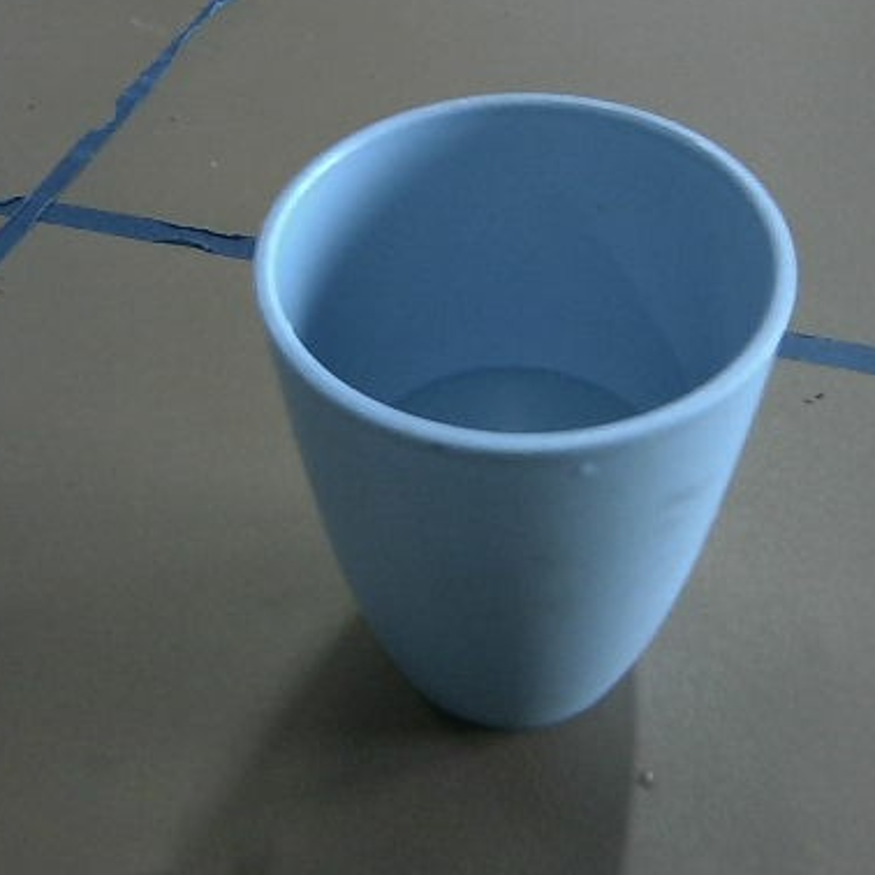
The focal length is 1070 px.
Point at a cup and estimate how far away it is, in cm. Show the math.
Position in the image: (528, 295)
Edges: (386, 647), (591, 101)
Apparent size = sqrt((591 - 386)**2 + (647 - 101)**2) = 583 px
Physical size ~ 10.5 cm
Distance = focal length * physical size / apparent size = 1070 * 10.5 / 583 = 19.3 cm
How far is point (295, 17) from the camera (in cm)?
42.7
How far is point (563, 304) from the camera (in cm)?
20.7
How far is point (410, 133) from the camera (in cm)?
18.2
